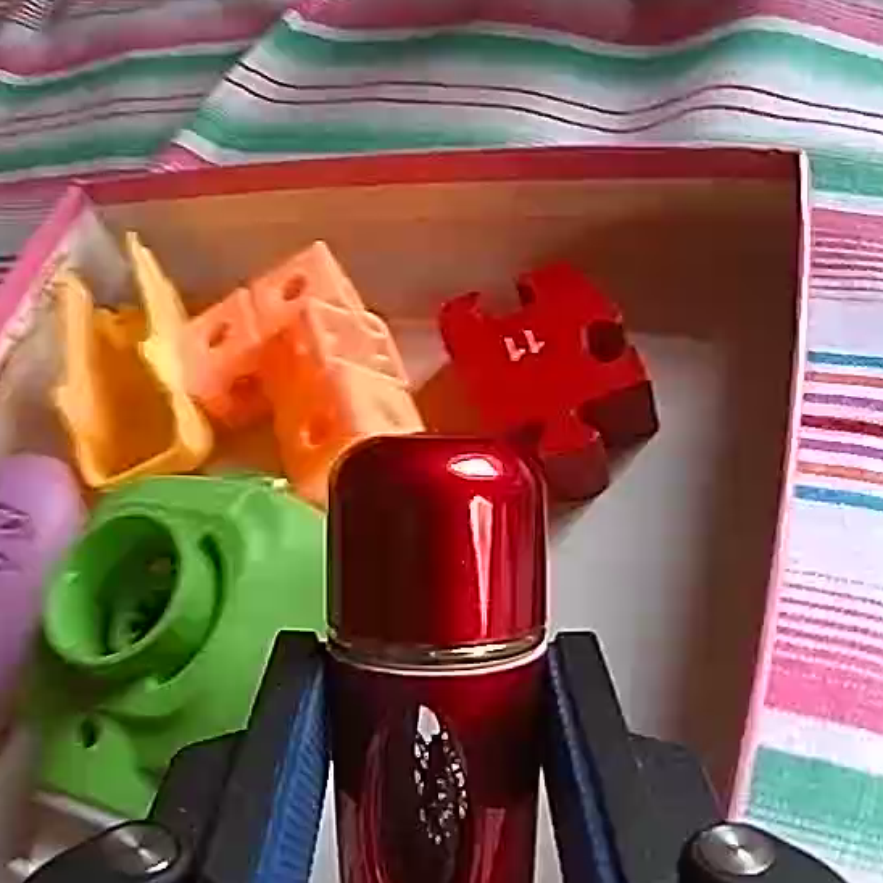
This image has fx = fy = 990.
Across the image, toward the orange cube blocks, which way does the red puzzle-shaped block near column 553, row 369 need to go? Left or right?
left
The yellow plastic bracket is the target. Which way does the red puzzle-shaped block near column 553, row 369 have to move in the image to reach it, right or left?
left
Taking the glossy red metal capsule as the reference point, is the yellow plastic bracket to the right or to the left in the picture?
left
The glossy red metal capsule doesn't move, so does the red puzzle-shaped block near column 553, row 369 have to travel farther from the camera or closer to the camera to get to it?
closer
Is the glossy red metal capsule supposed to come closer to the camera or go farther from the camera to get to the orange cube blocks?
farther
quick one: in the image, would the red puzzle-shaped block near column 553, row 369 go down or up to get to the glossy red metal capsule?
down
